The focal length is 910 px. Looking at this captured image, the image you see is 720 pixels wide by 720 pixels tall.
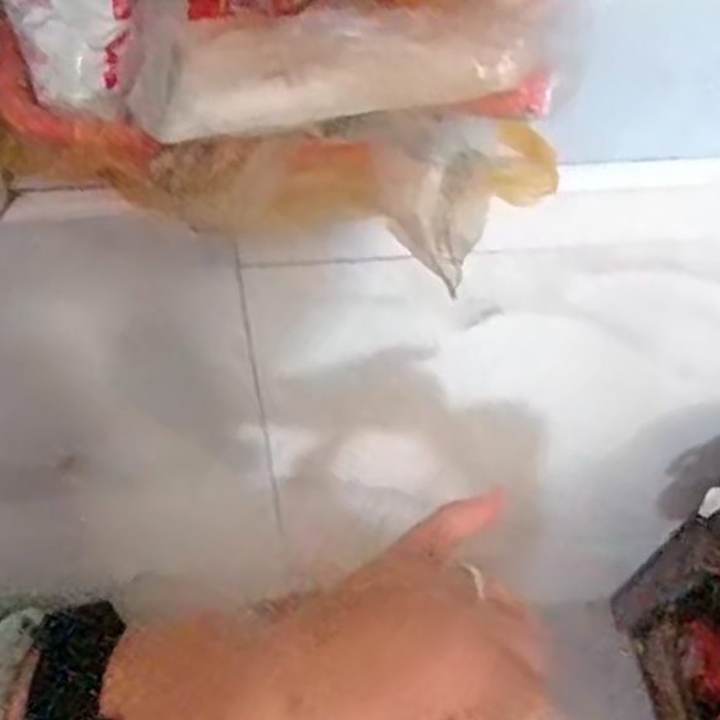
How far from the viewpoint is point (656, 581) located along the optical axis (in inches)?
44.97

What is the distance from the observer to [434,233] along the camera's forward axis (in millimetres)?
356

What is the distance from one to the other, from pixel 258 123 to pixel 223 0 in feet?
0.16

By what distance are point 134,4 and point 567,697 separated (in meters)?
1.05

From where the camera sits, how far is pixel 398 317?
570 mm

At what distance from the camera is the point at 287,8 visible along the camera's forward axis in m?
0.35

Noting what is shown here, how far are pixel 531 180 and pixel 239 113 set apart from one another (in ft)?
0.46

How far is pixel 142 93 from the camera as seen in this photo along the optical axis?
382 millimetres

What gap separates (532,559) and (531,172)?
28.12 inches

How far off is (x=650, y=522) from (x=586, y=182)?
670 mm

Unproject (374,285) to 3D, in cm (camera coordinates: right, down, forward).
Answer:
(0.9, -4.4, 54.2)

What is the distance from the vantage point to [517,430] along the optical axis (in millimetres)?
742

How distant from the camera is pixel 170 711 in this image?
0.28 m

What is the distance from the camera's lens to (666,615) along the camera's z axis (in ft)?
3.71

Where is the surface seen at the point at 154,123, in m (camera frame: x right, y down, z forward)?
(-0.084, -0.098, 0.381)

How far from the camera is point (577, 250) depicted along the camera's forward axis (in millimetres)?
513

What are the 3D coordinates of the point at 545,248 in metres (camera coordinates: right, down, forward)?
(0.106, -0.063, 0.509)

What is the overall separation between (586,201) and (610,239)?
0.04 m
